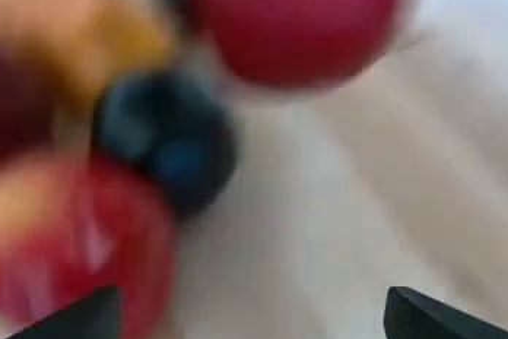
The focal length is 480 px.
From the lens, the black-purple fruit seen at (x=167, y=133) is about 15.5cm away.
